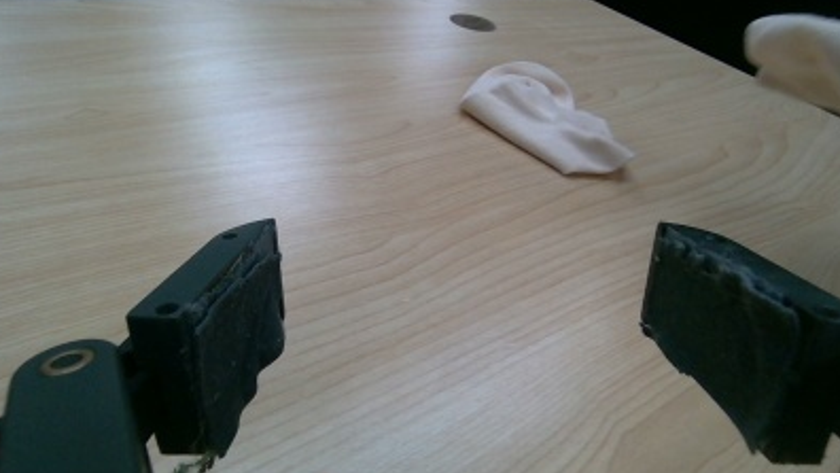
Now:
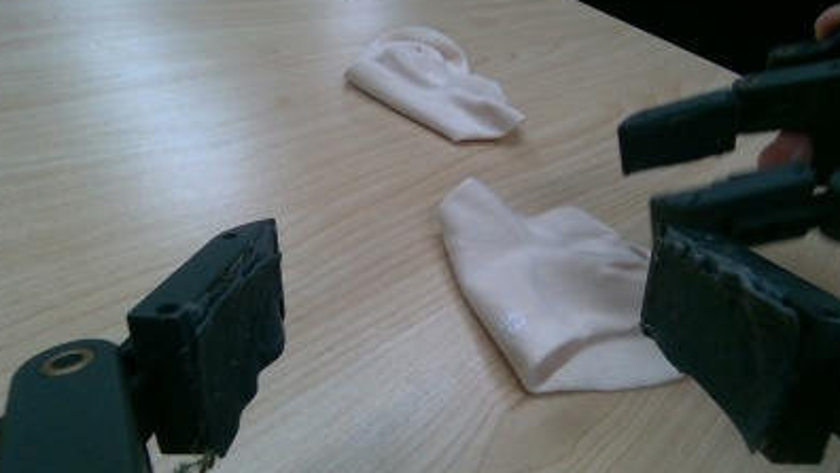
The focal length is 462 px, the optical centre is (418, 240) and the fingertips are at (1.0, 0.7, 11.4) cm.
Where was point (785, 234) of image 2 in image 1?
out of view
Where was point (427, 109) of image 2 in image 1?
[539, 141]
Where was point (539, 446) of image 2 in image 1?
[661, 469]
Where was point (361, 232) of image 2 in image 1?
[484, 251]
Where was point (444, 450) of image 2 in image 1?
[571, 461]
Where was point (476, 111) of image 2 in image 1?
[586, 146]
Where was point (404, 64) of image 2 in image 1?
[517, 98]
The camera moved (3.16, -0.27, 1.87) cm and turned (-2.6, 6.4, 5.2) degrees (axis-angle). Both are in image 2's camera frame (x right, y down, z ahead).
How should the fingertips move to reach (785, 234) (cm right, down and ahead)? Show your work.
Same point in image 1: out of view, so can't triangulate
Depth by eye ≈ 12.7 cm
Right of the camera = (x − centre x) × depth ÷ focal length = (785 − 418) × 12.7 ÷ 462 = 10.1 cm
Down from the camera = (y − centre y) × depth ÷ focal length = (234 − 240) × 12.7 ÷ 462 = -0.2 cm
Offset = (right, down, depth) − fingertips = (10.1, -0.2, 12.7) − (1.0, 0.7, 11.4) = (9.1, -0.9, 1.3) cm
Would the fingertips close on that exact spot? no
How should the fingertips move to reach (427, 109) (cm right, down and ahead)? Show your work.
Same point in image 1: (539, 141)
Lens distortion: small
Without the rotation = (539, 141) rotated by (2.6, -6.4, -5.2) degrees = (476, 113)
Disparity in x = 476 − 427 = 49 px
Pixels from centre = 476 − 418 = 58 px
Depth = (focal length × move right − pixels from centre × move ahead) ÷ disparity = (462 × 3.16 − 58 × 1.87) ÷ 49 = (1459.92 − 108.46) ÷ 49 = 1351.46 ÷ 49 = 27.6 cm
Right of the camera = (x − centre x) × depth ÷ focal length = (427 − 418) × 27.6 ÷ 462 = 0.5 cm
Down from the camera = (y − centre y) × depth ÷ focal length = (109 − 240) × 27.6 ÷ 462 = -7.8 cm
Offset = (right, down, depth) − fingertips = (0.5, -7.8, 27.6) − (1.0, 0.7, 11.4) = (-0.5, -8.5, 16.2) cm
Would the fingertips close on that exact spot? no
